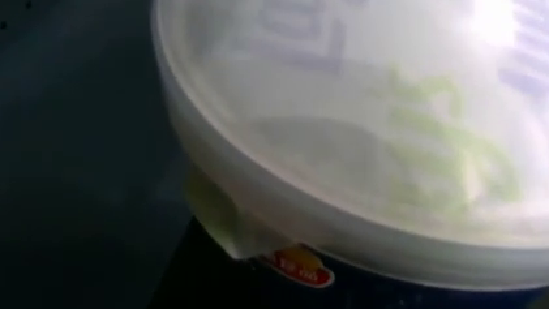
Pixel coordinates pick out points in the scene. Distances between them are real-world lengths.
Between the point at (55, 303) and the point at (78, 162), how far is it? No need to be exact. Write numbers in words.
=> three inches
What's the distance between the point at (129, 283) and the point at (48, 110)? No need to be exact. Write numbers in words.
=> five inches
distance from the point at (82, 279) to the point at (65, 141)? No need to be exact. Write numbers in words.
=> four inches
Need the farther of the point at (55, 303) and the point at (48, 110) from the camera.
=> the point at (48, 110)
Which object has the greater depth, the point at (118, 121) or the point at (82, 279)?
=> the point at (118, 121)
I want to know how far the point at (65, 141) is from the camera. No need to be exact. Write numbers in words.
=> eleven inches
Find which of the point at (78, 162) and the point at (129, 283) lies farther from the camera.
=> the point at (78, 162)
